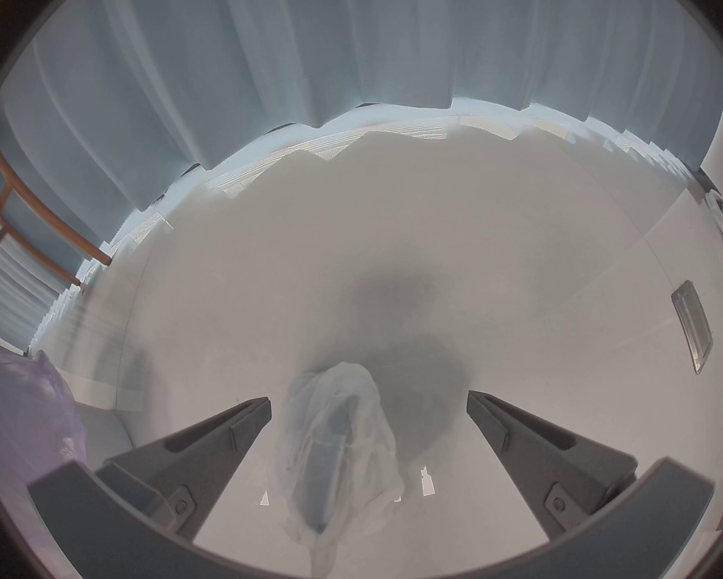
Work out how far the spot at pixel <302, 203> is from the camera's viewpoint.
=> 266 millimeters.
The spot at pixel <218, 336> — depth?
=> 193 millimeters.
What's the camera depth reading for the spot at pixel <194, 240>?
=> 287 millimeters.
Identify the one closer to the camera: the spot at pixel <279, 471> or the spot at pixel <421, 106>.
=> The spot at pixel <279, 471>.
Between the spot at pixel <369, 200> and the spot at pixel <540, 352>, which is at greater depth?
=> The spot at pixel <369, 200>.
